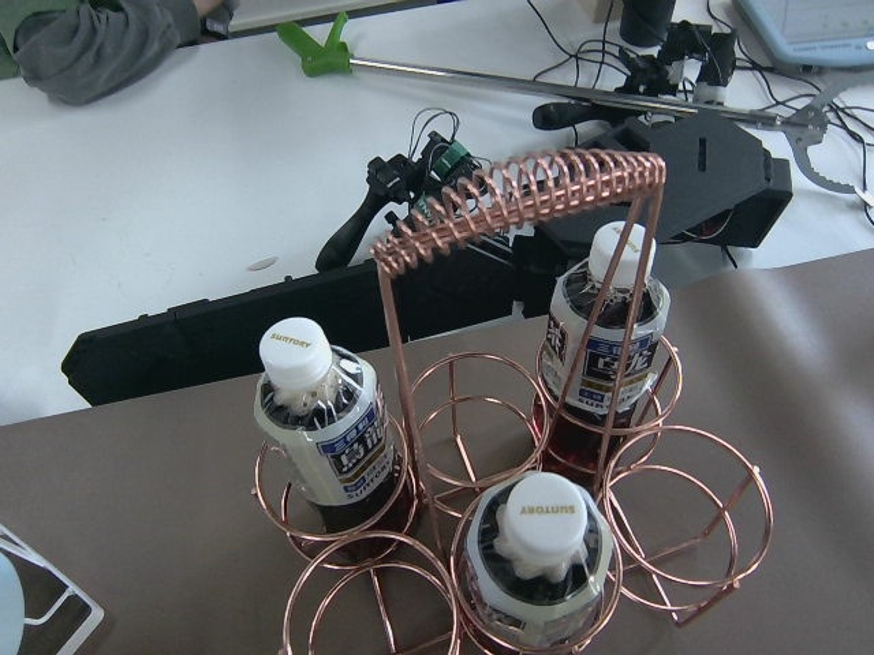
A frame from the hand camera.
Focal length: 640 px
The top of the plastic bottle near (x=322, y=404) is 22 cm above the table.
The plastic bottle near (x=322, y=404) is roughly 6 cm across.
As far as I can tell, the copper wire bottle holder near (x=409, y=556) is 44 cm from the camera.
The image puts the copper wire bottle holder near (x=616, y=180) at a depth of 19 cm.
